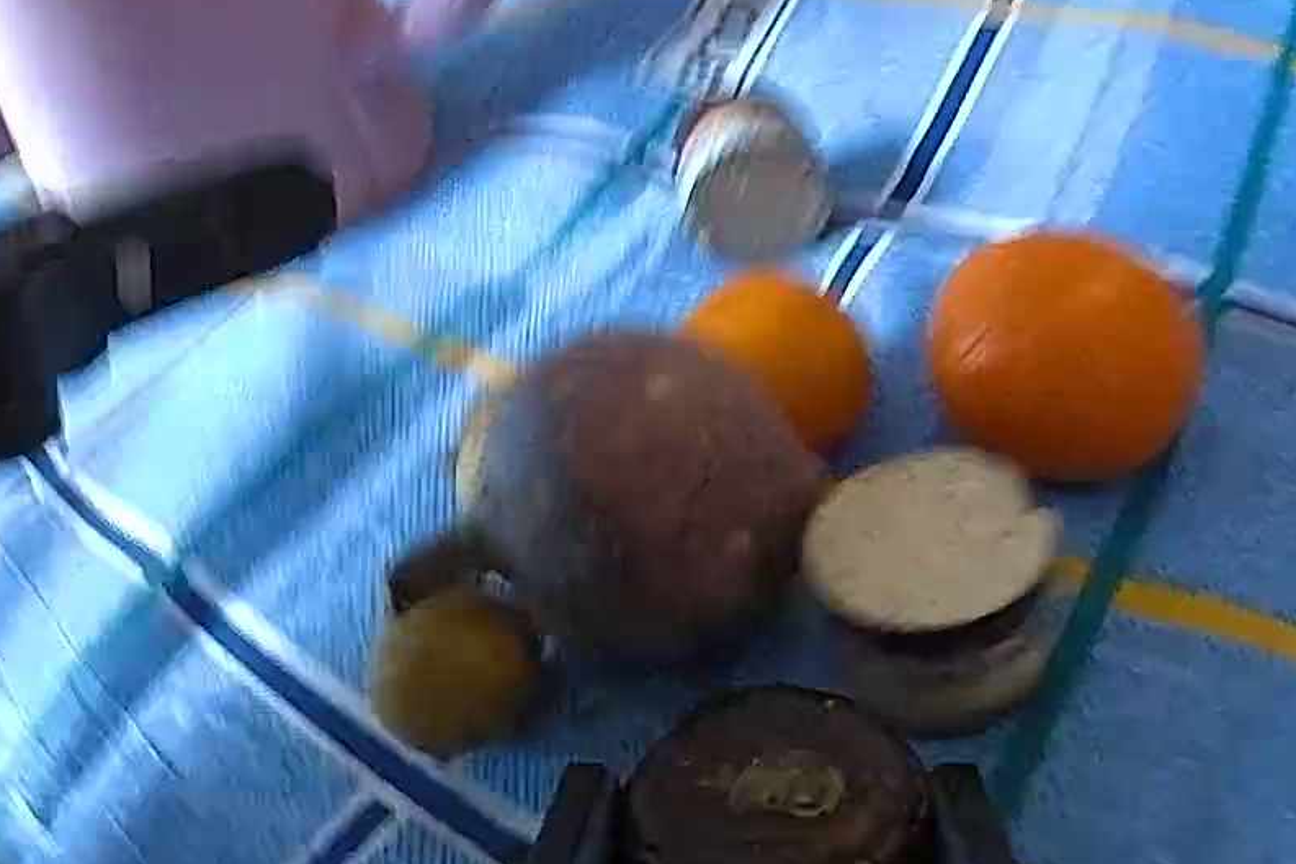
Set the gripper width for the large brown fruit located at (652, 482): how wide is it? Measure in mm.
50
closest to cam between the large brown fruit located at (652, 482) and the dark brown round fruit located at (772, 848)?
dark brown round fruit
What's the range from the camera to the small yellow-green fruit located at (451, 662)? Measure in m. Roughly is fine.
0.13
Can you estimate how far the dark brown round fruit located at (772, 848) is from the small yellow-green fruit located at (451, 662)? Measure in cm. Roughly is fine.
5
